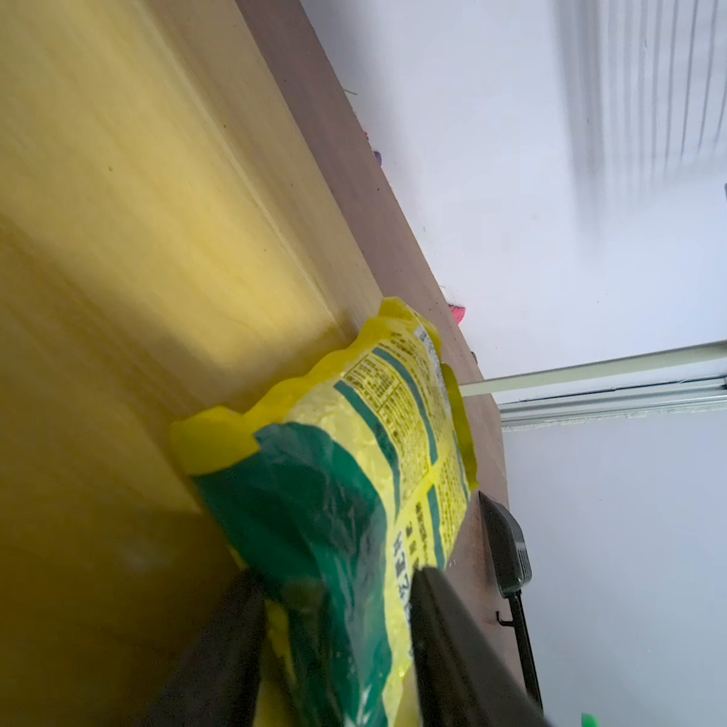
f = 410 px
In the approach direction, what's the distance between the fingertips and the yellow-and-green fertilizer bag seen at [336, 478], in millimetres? 7 mm
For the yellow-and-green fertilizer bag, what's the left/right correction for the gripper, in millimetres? Right 1 mm
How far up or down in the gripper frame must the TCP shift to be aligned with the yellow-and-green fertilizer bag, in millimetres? Up 25 mm
